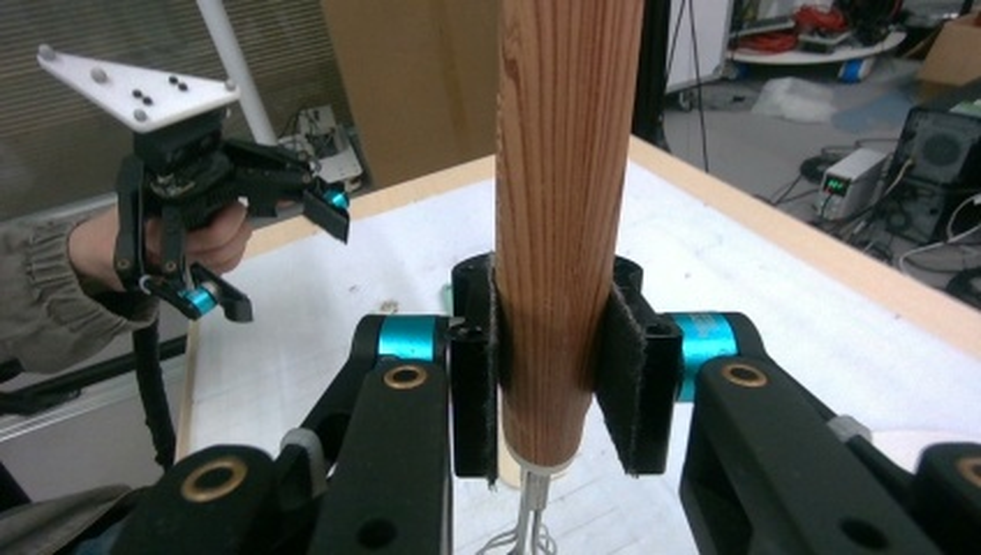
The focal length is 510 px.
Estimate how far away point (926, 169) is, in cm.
130.6
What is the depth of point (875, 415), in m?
0.308
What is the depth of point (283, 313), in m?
0.469
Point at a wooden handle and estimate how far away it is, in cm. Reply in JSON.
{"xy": [570, 40], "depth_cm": 6.5}
